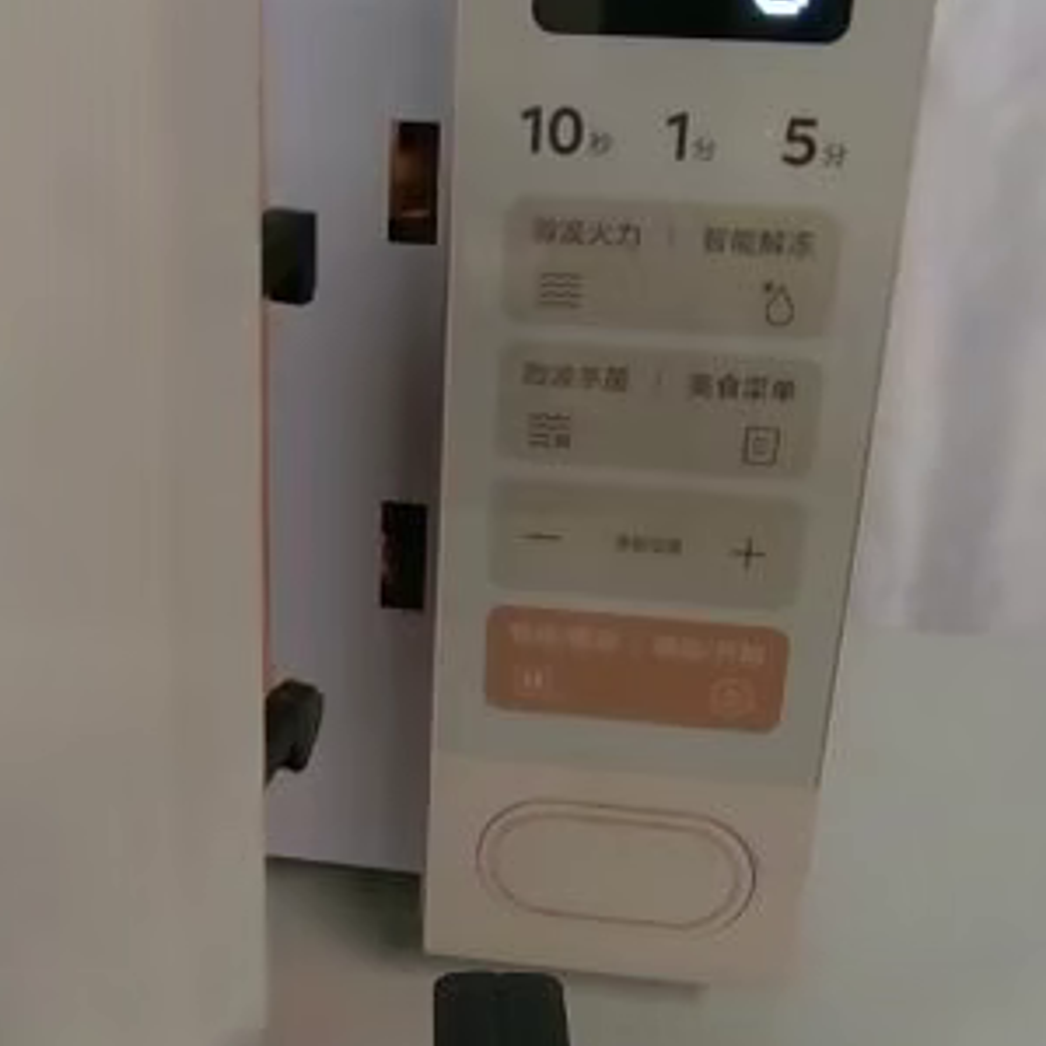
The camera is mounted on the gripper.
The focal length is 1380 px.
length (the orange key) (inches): 2.3
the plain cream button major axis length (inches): 2.3
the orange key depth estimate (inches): 10.7
